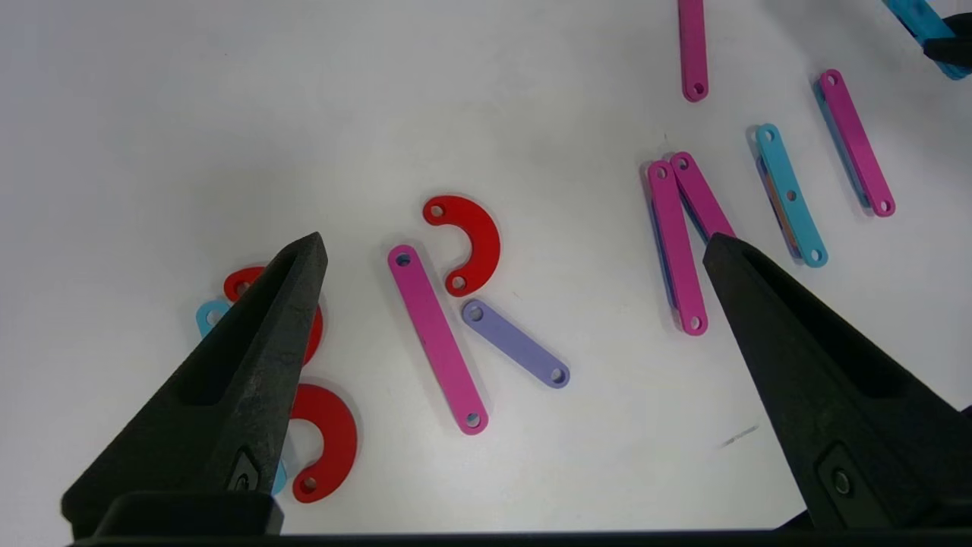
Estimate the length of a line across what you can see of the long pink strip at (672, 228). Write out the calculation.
Actual span: about 13.0 cm
Edge pixels: (657, 161), (696, 335)
Span in pixels = sqrt((696 - 657)^2 + (335 - 161)^2) = 178 px
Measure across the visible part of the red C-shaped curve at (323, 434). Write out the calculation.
Actual span: about 6.5 cm
Edge pixels: (323, 388), (325, 496)
Span in pixels = sqrt((325 - 323)^2 + (496 - 388)^2) = 108 px
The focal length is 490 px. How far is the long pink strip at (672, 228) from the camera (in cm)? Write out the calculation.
Distance = focal length * actual span / span in pixels = 490 * 13.0 / 178 = 35.8 cm
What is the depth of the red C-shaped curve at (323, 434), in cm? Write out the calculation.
Distance = focal length * actual span / span in pixels = 490 * 6.5 / 108 = 29.5 cm
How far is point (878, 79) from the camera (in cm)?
42.2
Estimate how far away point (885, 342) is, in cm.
39.7
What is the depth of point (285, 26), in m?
0.329
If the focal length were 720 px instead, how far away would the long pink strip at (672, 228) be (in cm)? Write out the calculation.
Distance = focal length * actual span / span in pixels = 720 * 13.0 / 178 = 52.6 cm
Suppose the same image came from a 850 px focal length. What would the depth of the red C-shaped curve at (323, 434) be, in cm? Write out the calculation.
Distance = focal length * actual span / span in pixels = 850 * 6.5 / 108 = 51.2 cm
